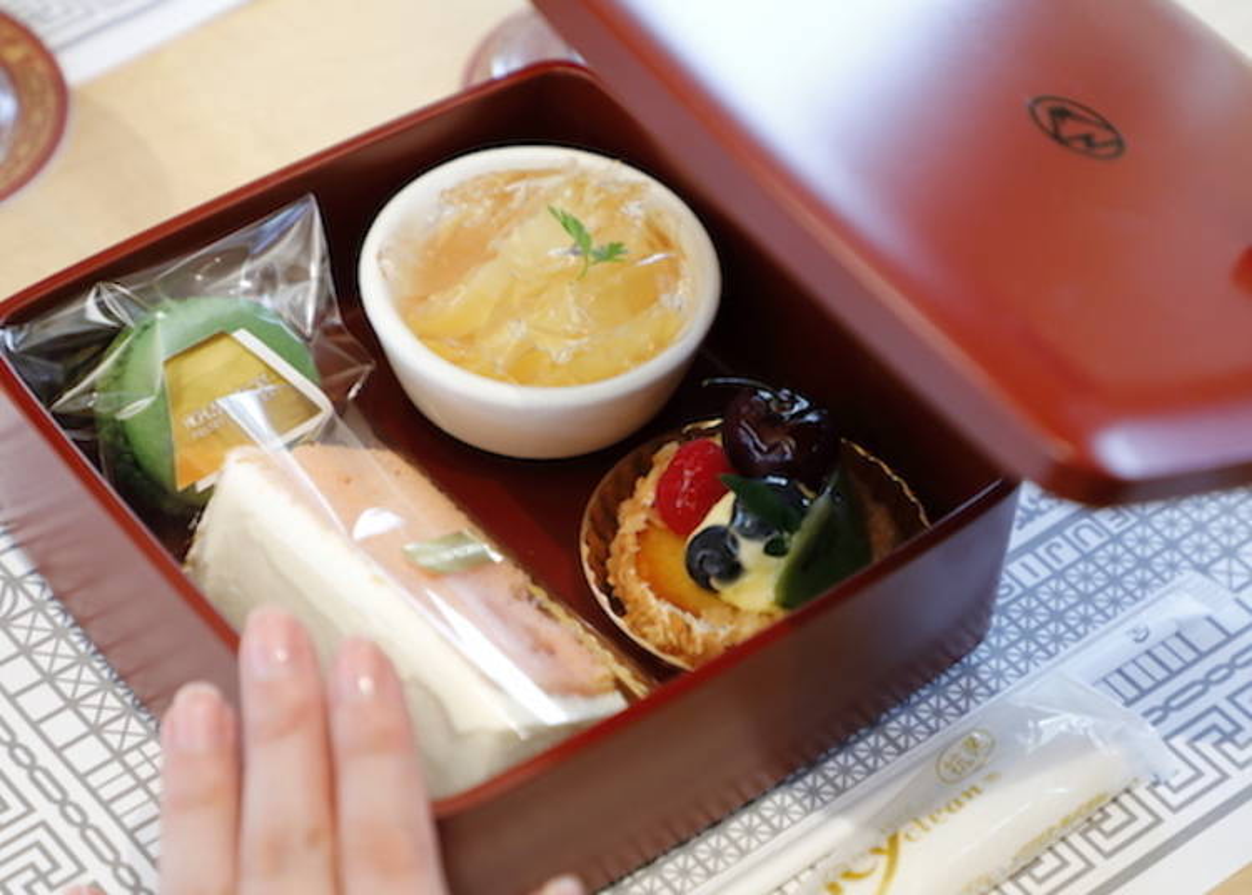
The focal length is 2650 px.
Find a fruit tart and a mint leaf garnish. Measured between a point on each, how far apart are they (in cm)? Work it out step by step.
Fruit tart: pixel (737, 523), depth ~ 52.6 cm
Mint leaf garnish: pixel (586, 241), depth ~ 56.5 cm
Difference across the image ~ 6.6 cm
Depth difference = 56.5 - 52.6 = 3.9 cm
Total distance = sqrt(difference across the image**2 + depth difference**2) = sqrt(6.6**2 + 3.9**2) = 7.7 cm
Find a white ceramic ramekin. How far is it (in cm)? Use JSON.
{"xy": [513, 403], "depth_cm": 55.2}
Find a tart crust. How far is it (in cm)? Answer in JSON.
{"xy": [705, 611], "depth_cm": 53.3}
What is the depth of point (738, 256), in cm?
58.9
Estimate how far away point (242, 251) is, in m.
0.572
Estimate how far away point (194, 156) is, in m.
0.646
